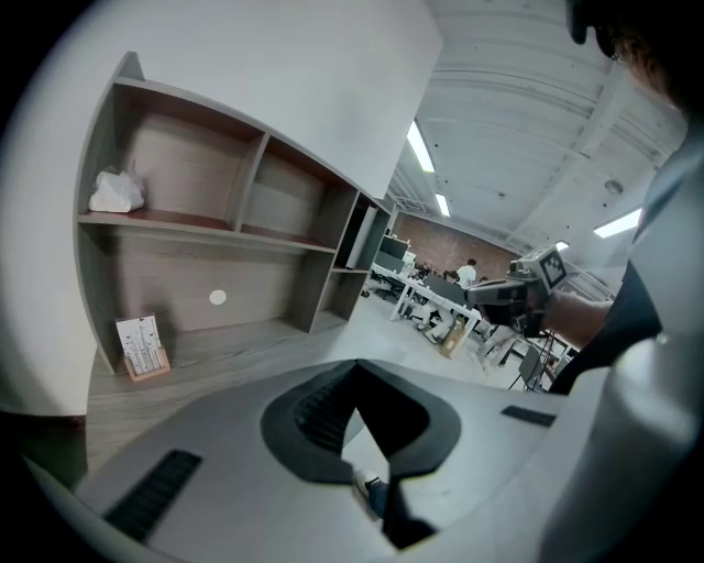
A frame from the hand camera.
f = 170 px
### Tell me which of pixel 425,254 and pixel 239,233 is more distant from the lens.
The farther one is pixel 425,254.

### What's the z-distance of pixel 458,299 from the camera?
The depth is 225.0 cm.

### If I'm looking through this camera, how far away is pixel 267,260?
Somewhere near 50.4 cm.

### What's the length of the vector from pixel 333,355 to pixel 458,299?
235.1 cm

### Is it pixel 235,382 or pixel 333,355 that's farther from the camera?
Pixel 333,355 sits farther back.

